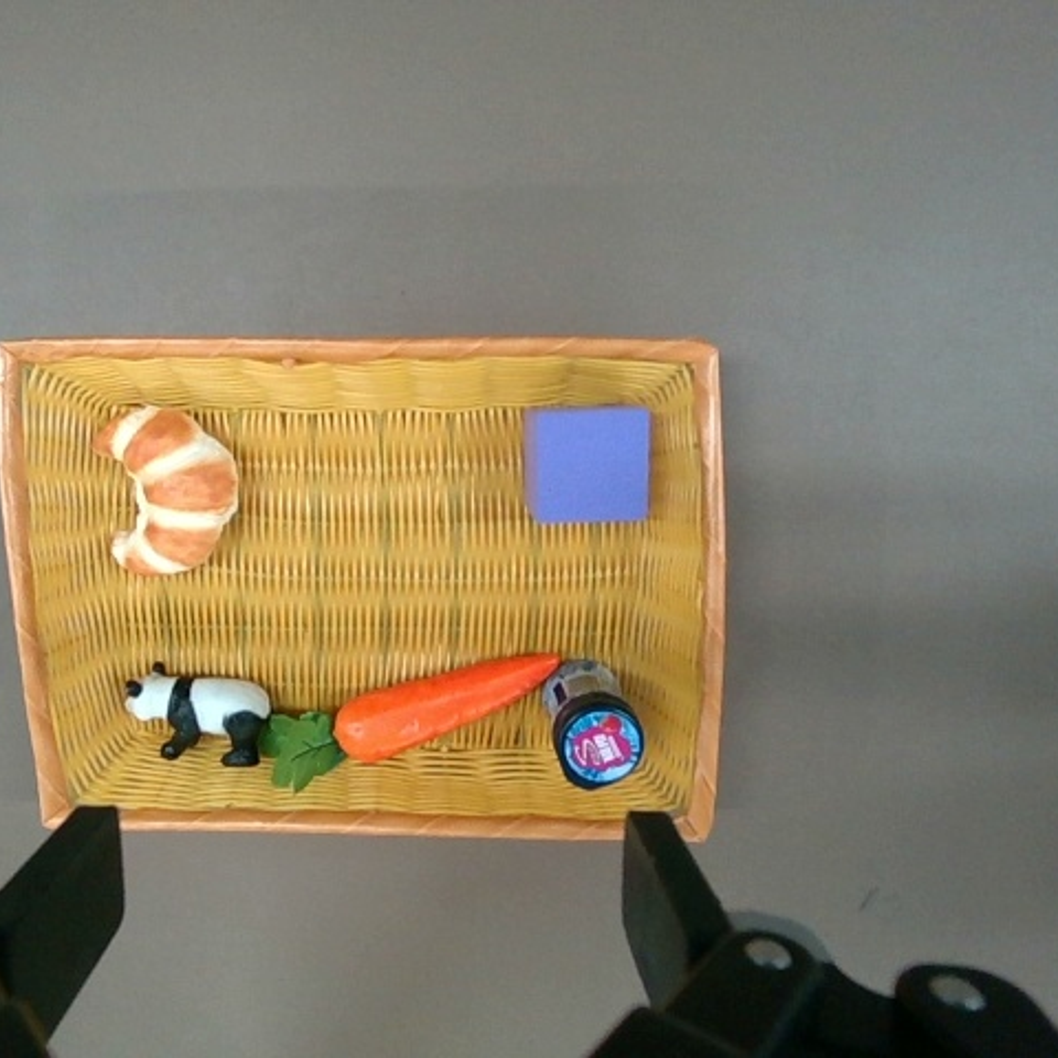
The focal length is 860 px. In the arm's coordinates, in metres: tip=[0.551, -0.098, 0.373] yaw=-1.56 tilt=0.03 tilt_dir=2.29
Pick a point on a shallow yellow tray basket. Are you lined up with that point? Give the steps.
Shallow yellow tray basket: pixel (382, 556)
Going straight down, the gripper lands at: (425, 572)
Offset right in the picture: about -0.027 m
Offset up in the picture: about 0.010 m
Picture right, in the arm's axes = (cos(yaw), sin(yaw)) = (cos(-1.56), sin(-1.56)) = (0.011, -1.000)
Picture up, in the arm's axes = (-sin(yaw), cos(yaw)) = (1.000, 0.011)
Move = offset right * picture right + offset up * picture up = -0.027 * (0.011, -1.000) + 0.010 * (1.000, 0.011) = (0.010, 0.027) m
New position = tip + move = (0.551, -0.098) + (0.010, 0.027) = (0.561, -0.071) m
Length of the move = sqrt(0.010^2 + 0.027^2) = 0.029 m
Lined up (within 0.02 m)? 0.029 >= 0.02, so no
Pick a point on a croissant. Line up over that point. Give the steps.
Croissant: pixel (181, 468)
Going straight down, the gripper lands at: (425, 572)
Offset right in the picture: about -0.134 m
Offset up in the picture: about 0.068 m
Picture right, in the arm's axes = (cos(yaw), sin(yaw)) = (cos(-1.56), sin(-1.56)) = (0.011, -1.000)
Picture up, in the arm's axes = (-sin(yaw), cos(yaw)) = (1.000, 0.011)
Move = offset right * picture right + offset up * picture up = -0.134 * (0.011, -1.000) + 0.068 * (1.000, 0.011) = (0.067, 0.135) m
New position = tip + move = (0.551, -0.098) + (0.067, 0.135) = (0.618, 0.037) m
Length of the move = sqrt(0.067^2 + 0.135^2) = 0.151 m
Lined up before the move (within 0.02 m)? 0.151 >= 0.02, so no
